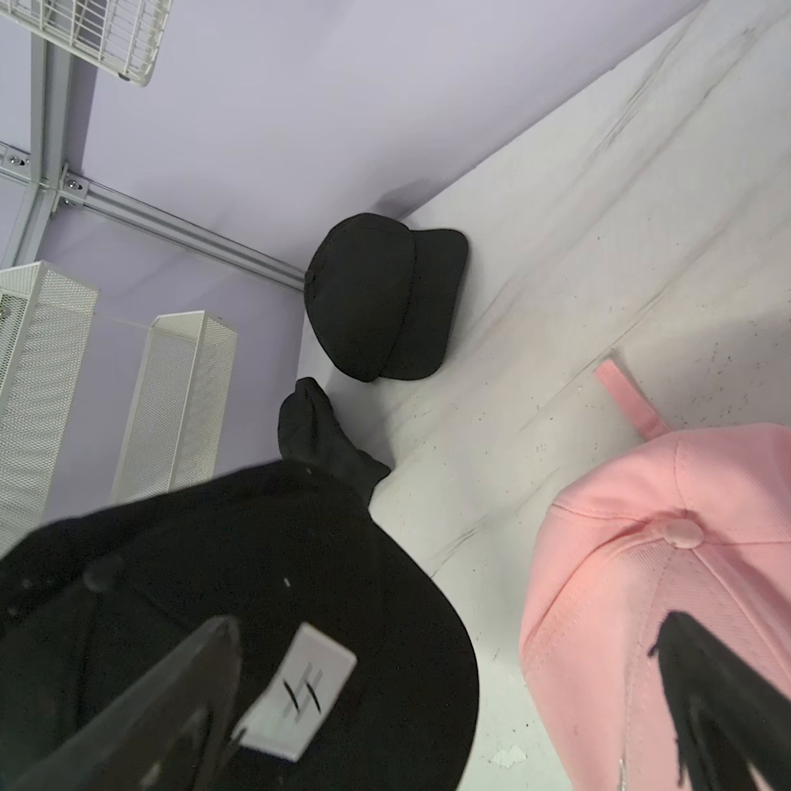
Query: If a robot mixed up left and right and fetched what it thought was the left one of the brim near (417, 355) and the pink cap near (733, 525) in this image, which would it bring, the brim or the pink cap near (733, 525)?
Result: the pink cap
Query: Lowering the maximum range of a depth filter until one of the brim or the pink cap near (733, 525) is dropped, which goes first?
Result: the brim
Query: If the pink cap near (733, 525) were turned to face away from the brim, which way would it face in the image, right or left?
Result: right
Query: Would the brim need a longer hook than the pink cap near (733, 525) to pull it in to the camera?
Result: yes
